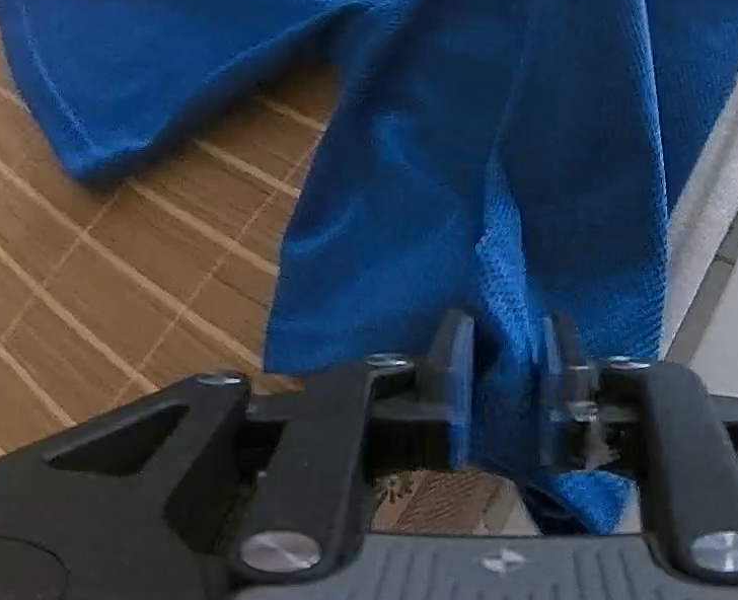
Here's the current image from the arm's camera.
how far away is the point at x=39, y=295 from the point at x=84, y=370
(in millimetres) 43 millimeters
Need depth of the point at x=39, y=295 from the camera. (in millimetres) 282 millimeters
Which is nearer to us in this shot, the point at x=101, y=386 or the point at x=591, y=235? the point at x=591, y=235
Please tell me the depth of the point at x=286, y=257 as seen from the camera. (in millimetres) 251 millimeters
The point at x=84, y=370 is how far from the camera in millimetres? 262 millimeters
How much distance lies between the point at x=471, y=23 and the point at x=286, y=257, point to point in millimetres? 118 millimeters
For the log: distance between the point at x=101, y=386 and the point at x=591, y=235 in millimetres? 174 millimeters
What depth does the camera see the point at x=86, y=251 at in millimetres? 285 millimeters
